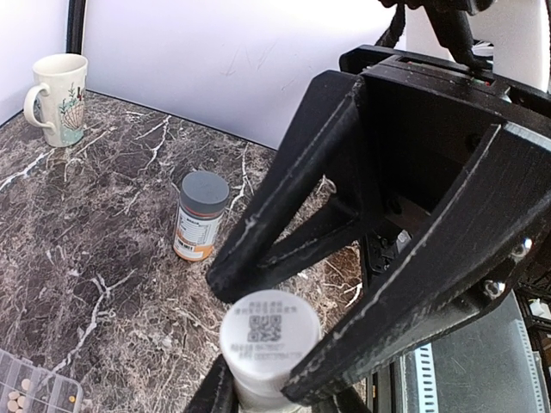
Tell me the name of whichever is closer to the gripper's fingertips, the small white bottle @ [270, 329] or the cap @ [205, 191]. small white bottle
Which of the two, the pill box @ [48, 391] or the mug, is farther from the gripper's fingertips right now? mug
